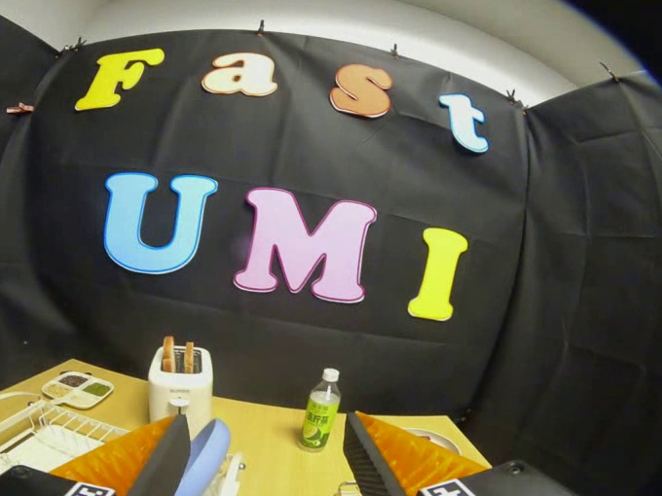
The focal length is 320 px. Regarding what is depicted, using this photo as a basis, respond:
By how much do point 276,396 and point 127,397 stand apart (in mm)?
406

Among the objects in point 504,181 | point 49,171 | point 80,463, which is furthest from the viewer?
point 504,181

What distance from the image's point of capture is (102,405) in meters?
0.47

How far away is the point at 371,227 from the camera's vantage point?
0.88m

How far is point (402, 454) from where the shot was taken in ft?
0.28

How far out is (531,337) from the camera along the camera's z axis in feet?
2.85

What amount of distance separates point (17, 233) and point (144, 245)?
1.573ft

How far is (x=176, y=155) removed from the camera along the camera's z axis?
2.533 ft

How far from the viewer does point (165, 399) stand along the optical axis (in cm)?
42.7

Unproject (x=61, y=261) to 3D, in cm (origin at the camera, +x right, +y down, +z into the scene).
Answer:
(-75.4, 1.2, 66.9)

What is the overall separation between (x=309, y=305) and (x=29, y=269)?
869 mm

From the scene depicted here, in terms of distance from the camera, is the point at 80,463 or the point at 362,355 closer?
the point at 80,463

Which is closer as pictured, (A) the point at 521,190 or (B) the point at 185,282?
(B) the point at 185,282

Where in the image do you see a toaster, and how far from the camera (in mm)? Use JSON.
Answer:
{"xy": [180, 386], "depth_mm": 445}

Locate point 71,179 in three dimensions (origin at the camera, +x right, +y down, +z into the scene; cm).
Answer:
(-73.8, -27.2, 69.2)

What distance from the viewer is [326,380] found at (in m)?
0.54

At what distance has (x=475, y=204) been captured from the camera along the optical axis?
0.97 m

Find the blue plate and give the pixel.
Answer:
(199, 467)

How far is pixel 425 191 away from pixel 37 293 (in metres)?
1.23
